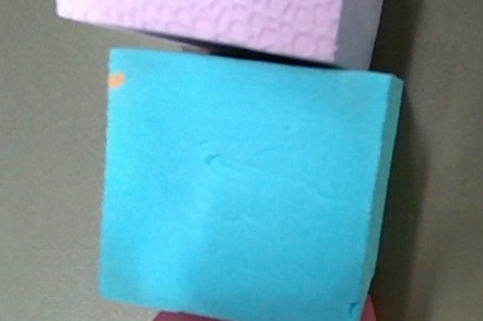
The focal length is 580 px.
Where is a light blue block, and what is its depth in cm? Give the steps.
Position in the image: (250, 165)
Edges: (221, 318), (257, 62)
Span in pixels = sqrt((257 - 221)**2 + (318 - 62)**2) = 259 px
Real span ~ 5.7 cm
Distance from the camera = focal length * real span / span in pixels = 580 * 5.7 / 259 = 12.8 cm
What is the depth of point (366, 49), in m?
0.148
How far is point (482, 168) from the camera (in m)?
0.175
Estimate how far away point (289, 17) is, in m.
0.112
